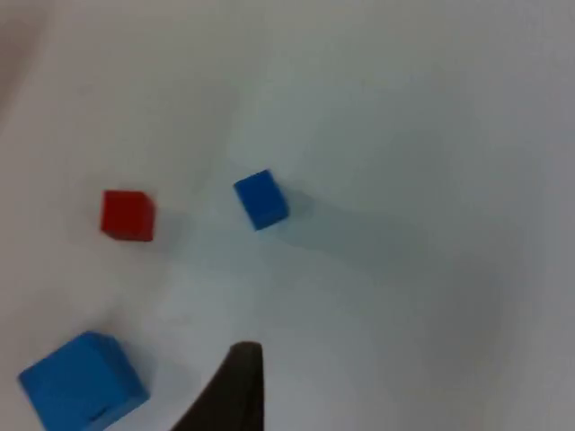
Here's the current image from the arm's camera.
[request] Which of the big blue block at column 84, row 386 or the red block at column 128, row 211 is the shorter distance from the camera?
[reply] The big blue block.
